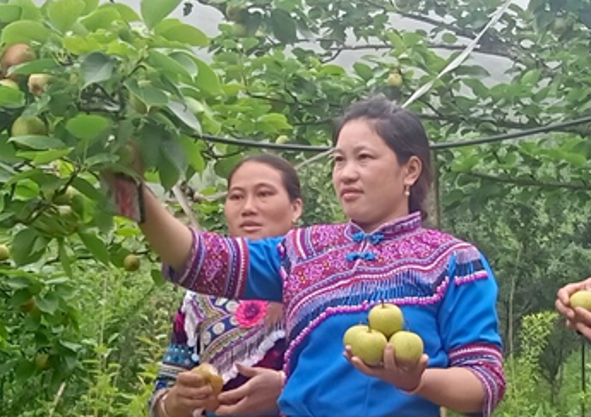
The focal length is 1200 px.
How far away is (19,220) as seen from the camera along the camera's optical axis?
171cm

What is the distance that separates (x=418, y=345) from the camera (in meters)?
1.57

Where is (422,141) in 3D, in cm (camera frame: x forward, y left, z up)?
(191, -20, 11)

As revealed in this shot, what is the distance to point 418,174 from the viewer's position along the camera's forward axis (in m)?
1.92

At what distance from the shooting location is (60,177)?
1.61 meters

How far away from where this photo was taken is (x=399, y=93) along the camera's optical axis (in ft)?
11.7

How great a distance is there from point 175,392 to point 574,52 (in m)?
2.44

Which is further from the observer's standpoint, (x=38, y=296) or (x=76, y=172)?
(x=38, y=296)

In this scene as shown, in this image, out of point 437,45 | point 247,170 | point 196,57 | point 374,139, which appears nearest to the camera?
point 196,57

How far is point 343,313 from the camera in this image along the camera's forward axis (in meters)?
1.80

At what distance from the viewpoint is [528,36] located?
179 inches

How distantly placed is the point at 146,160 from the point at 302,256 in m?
0.42

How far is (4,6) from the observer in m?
1.54

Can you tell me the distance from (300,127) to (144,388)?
1265 millimetres

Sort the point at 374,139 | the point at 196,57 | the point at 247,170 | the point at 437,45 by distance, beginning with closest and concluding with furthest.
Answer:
the point at 196,57, the point at 374,139, the point at 247,170, the point at 437,45

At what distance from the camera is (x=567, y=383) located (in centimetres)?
1010

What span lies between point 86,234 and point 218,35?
194 centimetres

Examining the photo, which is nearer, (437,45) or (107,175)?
(107,175)

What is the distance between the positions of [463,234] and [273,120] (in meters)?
6.93

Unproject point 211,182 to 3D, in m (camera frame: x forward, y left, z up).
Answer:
(3.31, 0.23, 0.07)

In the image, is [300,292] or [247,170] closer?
[300,292]

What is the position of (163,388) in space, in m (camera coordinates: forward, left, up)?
(2.21, 0.25, -0.33)
